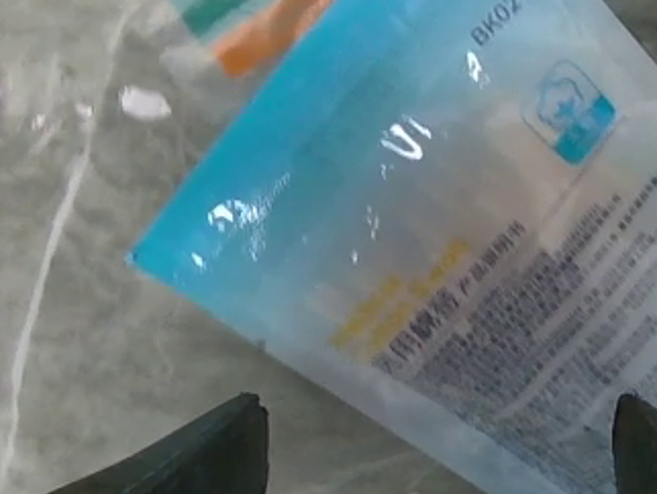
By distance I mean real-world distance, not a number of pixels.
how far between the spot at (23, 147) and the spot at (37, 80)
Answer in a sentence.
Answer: I'd say 0.5 inches.
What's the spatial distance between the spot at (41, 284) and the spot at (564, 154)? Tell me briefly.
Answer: Approximately 4.0 inches.
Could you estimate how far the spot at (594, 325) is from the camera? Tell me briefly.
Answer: 6.3 inches.
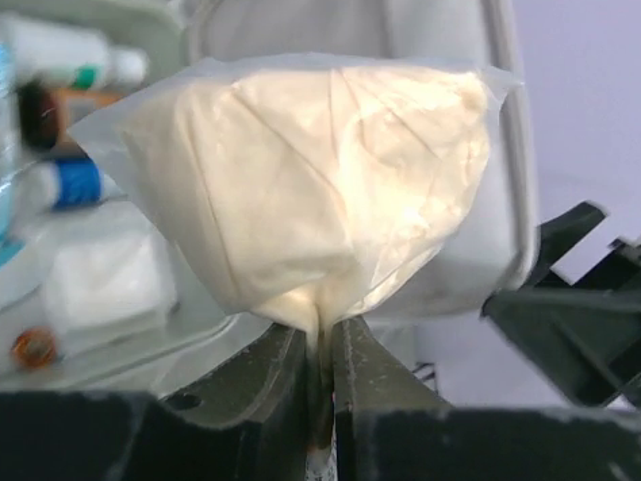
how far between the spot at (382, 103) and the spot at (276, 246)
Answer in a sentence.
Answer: I'd say 1.5 inches.
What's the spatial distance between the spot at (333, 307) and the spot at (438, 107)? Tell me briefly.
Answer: Approximately 2.1 inches.
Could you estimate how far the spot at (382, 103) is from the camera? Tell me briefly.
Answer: 4.6 inches.
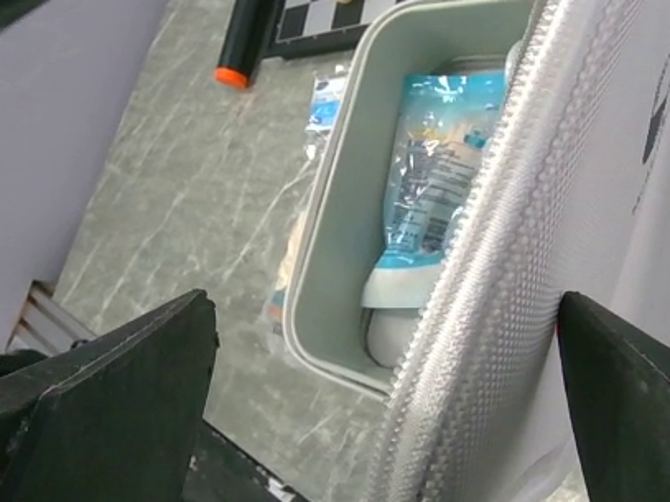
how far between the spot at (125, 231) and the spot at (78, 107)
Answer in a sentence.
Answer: I'd say 7.5 inches.
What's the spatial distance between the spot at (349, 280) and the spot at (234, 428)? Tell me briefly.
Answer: Approximately 7.5 inches.
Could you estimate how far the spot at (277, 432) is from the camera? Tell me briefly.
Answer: 20.9 inches.
